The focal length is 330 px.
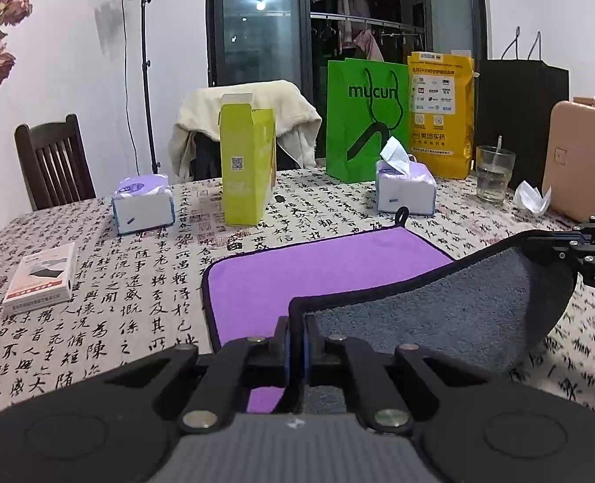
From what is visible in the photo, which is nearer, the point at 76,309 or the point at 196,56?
the point at 76,309

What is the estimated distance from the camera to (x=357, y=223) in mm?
492

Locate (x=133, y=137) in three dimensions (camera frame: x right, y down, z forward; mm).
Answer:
(-889, -567, 1553)

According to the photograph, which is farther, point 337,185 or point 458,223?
point 337,185

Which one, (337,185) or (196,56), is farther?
(196,56)

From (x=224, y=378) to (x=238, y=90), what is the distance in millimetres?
1468

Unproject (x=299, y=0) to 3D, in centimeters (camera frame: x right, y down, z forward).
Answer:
(1.1, -160.6, 174.5)

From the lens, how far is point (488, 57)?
219.0cm

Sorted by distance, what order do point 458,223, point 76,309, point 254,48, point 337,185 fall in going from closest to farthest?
point 76,309 < point 458,223 < point 337,185 < point 254,48

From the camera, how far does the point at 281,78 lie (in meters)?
2.03

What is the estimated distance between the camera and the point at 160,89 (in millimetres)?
1572

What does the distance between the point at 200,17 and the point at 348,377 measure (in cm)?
212.0

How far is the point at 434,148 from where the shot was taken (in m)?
0.71

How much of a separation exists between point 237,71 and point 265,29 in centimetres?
35.8

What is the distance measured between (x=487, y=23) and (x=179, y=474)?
327.1cm

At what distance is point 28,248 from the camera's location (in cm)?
44.3

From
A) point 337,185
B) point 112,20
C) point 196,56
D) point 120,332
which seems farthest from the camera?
point 196,56

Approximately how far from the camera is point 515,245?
0.22 m

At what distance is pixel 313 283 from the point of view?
33.9cm

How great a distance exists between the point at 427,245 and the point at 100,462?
426 millimetres

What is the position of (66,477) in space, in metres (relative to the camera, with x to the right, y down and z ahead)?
(-0.038, 0.039, 0.033)

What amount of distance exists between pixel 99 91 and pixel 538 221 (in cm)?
176.3

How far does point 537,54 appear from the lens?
2.09 meters
